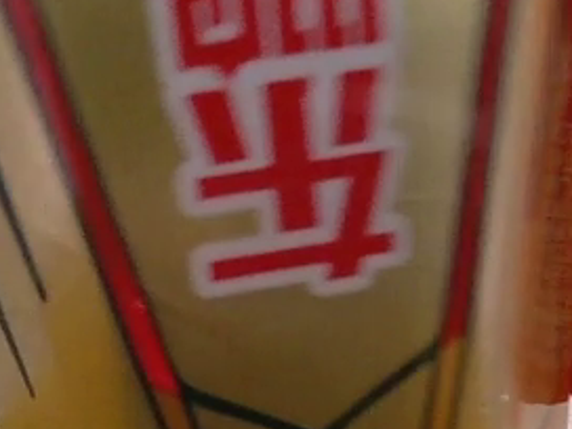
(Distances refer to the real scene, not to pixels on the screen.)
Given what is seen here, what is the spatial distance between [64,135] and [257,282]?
1.7 cm

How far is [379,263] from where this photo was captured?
0.061m

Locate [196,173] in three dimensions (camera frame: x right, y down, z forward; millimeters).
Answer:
(-6, -3, 57)

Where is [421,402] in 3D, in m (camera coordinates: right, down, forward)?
(0.010, 0.015, 0.064)

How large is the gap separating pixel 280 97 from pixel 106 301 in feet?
0.061

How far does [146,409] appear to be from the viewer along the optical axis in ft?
0.197

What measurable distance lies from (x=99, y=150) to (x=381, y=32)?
0.020 m

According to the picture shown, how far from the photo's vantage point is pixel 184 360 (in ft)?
0.195

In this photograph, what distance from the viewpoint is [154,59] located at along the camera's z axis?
0.182 feet

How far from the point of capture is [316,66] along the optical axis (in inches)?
2.25

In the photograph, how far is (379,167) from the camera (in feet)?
0.196

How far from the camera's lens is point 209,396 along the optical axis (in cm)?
6.0

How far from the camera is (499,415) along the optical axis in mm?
68

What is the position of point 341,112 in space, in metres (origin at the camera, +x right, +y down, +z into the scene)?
(0.004, -0.007, 0.058)

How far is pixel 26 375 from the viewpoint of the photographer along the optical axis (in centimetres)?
6.2
